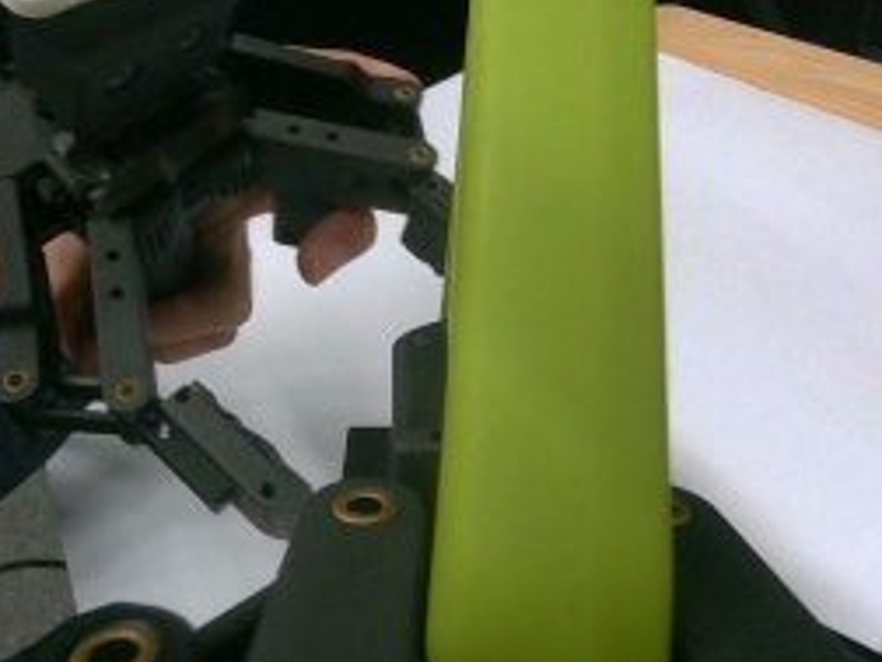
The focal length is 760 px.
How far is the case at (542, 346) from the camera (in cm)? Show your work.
Real size ≈ 1.8 cm
Edge pixels: (449, 346), (663, 346)
Size in pixels = 663 - 449 = 214 px
Depth = focal length * real size / size in pixels = 760 * 1.8 / 214 = 6.4 cm
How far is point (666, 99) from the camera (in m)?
0.517
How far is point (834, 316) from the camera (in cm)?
35.0
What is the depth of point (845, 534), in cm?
27.8
